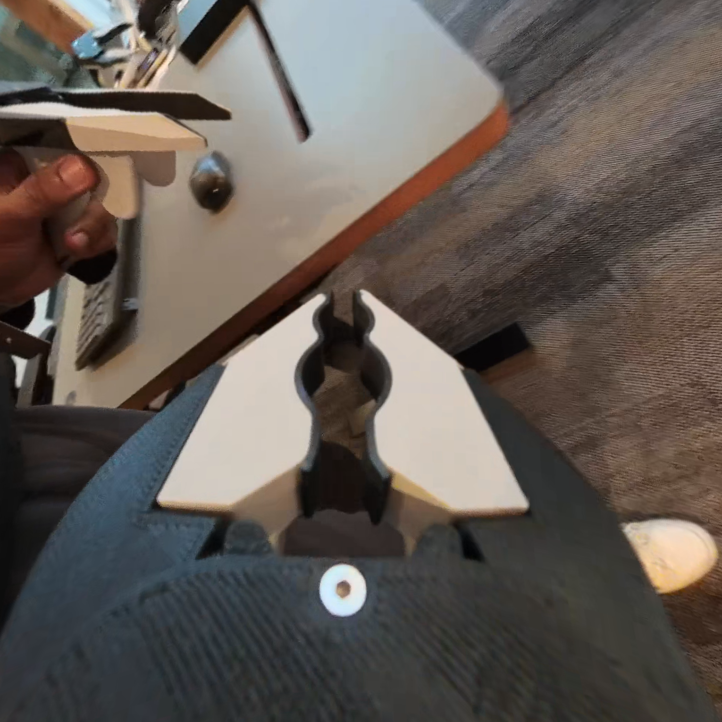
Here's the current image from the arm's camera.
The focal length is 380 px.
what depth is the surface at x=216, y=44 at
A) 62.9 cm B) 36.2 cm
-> A)
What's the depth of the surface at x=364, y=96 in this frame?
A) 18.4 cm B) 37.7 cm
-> B)
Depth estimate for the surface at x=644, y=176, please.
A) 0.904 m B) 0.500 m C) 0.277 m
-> A)
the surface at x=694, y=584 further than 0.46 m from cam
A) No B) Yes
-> B)
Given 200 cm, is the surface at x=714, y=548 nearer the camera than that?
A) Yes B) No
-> A)
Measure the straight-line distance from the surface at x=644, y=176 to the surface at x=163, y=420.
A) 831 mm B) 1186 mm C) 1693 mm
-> B)
